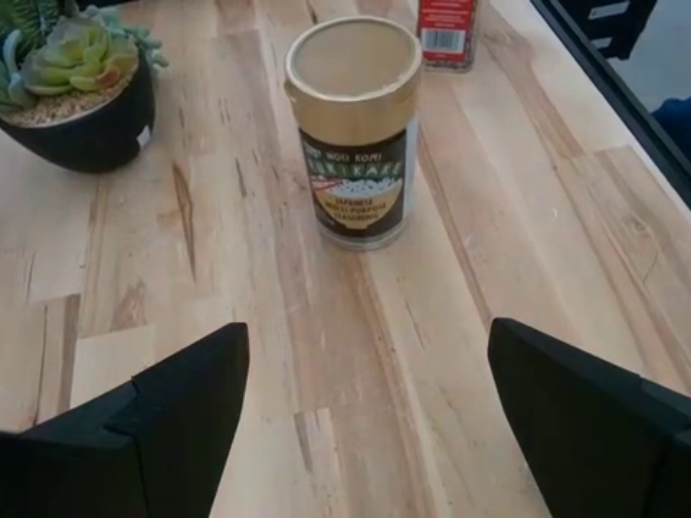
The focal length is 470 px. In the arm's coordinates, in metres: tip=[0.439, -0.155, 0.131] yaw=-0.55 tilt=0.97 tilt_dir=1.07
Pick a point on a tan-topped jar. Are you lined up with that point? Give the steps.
Tan-topped jar: pixel (353, 59)
Spot straight below the gripper: (375, 466)
Gap right in the image ≈ -0.002 m
Gap up in the image ≈ 0.150 m
Image right, in the arm's axes = (cos(yaw), sin(yaw)) = (cos(-0.55), sin(-0.55)) = (0.853, -0.523)
Image up, in the arm's axes = (-sin(yaw), cos(yaw)) = (0.523, 0.853)
Move = gap right * image right + gap up * image up = -0.002 * (0.853, -0.523) + 0.150 * (0.523, 0.853) = (0.077, 0.129) m
Target = tip + move = (0.439, -0.155) + (0.077, 0.129) = (0.516, -0.026) m
Length of the move = sqrt(0.077^2 + 0.129^2) = 0.150 m
Lined up (within 0.02 m)? 0.150 >= 0.02, so no
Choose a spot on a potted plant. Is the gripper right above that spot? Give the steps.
Potted plant: pixel (56, 62)
Spot straight below the gripper: (375, 466)
Gap right in the image ≈ -0.176 m
Gap up in the image ≈ 0.208 m
Image right, in the arm's axes = (cos(yaw), sin(yaw)) = (cos(-0.55), sin(-0.55)) = (0.853, -0.523)
Image up, in the arm's axes = (-sin(yaw), cos(yaw)) = (0.523, 0.853)
Move = gap right * image right + gap up * image up = -0.176 * (0.853, -0.523) + 0.208 * (0.523, 0.853) = (-0.041, 0.269) m
Target = tip + move = (0.439, -0.155) + (-0.041, 0.269) = (0.398, 0.114) m
Length of the move = sqrt((-0.041)^2 + 0.269^2) = 0.272 m
Lined up (within 0.02 m)? 0.272 >= 0.02, so no
